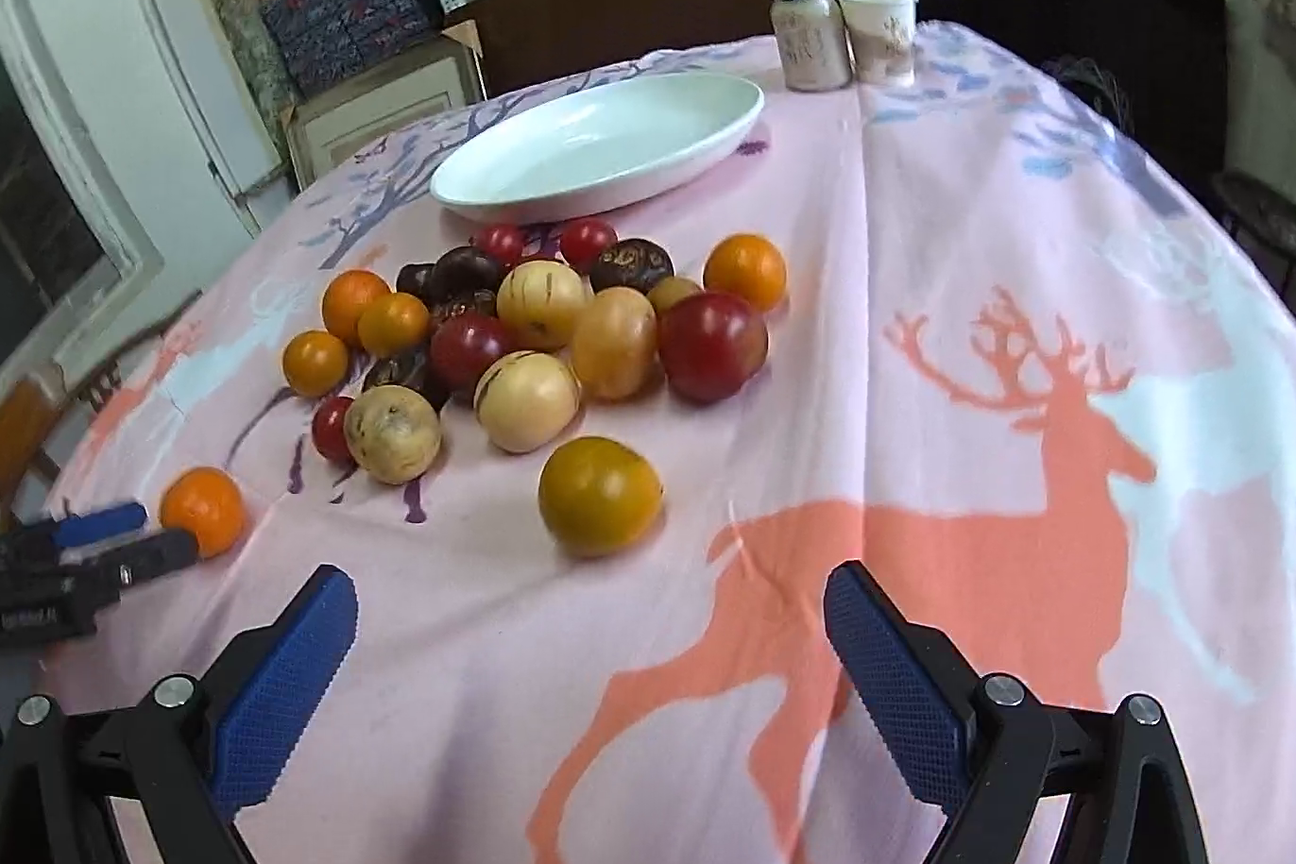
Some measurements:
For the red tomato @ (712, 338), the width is 39 mm.
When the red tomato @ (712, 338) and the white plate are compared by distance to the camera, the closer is the red tomato.
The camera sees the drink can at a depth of 388 mm.
